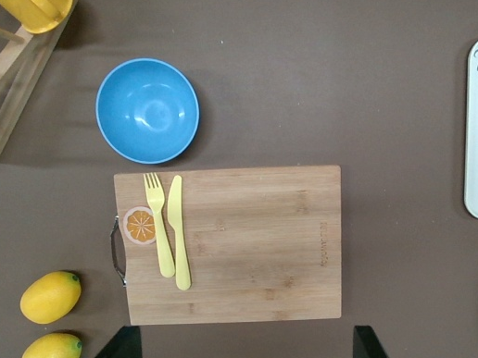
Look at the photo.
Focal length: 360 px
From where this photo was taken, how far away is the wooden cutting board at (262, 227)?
The image puts the wooden cutting board at (262, 227) at a depth of 21.1 inches.
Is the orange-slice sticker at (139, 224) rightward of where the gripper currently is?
No.
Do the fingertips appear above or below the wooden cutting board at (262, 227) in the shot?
In the shot, the fingertips are below the wooden cutting board at (262, 227).
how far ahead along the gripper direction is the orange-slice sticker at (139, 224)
To be level with the orange-slice sticker at (139, 224), the gripper must still advance 14.5 inches.
